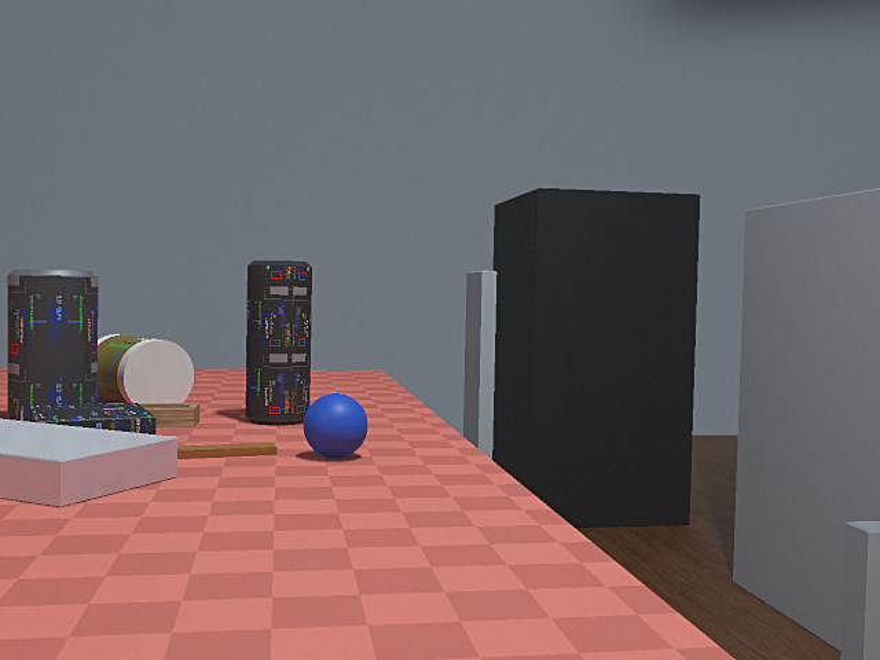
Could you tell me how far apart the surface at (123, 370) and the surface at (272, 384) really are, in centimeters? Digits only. 14.2
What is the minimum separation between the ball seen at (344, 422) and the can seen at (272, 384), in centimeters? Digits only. 12.7
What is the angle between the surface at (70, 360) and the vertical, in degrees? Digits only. 0
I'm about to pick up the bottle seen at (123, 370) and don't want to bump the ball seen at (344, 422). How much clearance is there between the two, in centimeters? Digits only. 24.2
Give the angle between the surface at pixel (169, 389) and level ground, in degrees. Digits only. 90
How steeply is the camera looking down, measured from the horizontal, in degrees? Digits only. 2
